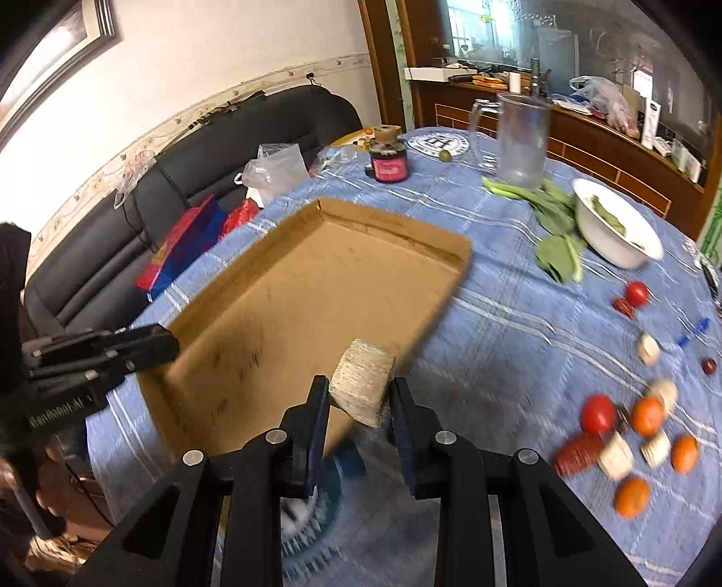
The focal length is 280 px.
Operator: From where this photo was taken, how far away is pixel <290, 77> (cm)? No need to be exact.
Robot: Pixel <290, 77> sits about 98 centimeters away.
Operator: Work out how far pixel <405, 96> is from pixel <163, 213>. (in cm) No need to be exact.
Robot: It comes to 129 centimeters.
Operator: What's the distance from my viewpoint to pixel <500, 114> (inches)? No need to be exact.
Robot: The camera is 11 inches from pixel <500, 114>.
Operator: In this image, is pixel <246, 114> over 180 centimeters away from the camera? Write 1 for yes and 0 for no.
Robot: 0
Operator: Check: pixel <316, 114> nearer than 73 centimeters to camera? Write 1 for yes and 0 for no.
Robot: 0
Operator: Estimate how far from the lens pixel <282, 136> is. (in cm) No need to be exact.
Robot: Depth: 97 centimeters.
